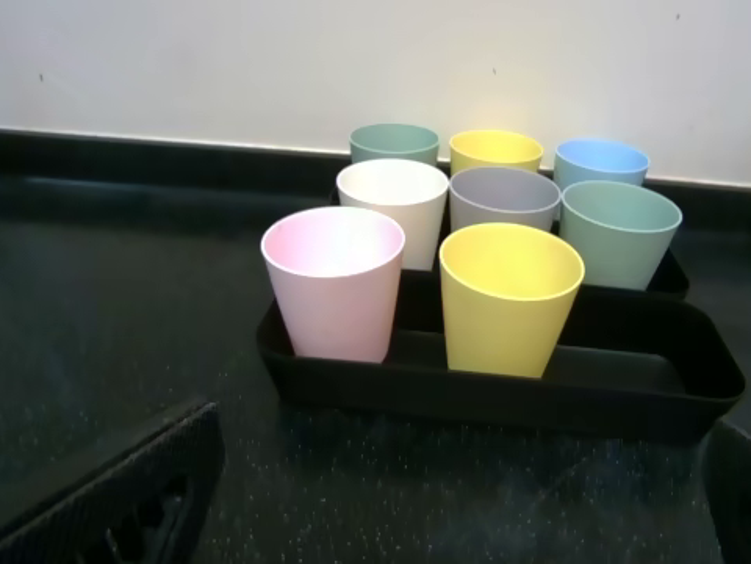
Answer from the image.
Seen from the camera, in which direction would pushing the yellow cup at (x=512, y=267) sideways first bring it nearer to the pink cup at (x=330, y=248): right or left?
left
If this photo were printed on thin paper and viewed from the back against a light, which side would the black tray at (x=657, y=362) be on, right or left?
left
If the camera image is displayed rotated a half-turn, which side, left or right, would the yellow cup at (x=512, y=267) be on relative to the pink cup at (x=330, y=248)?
left
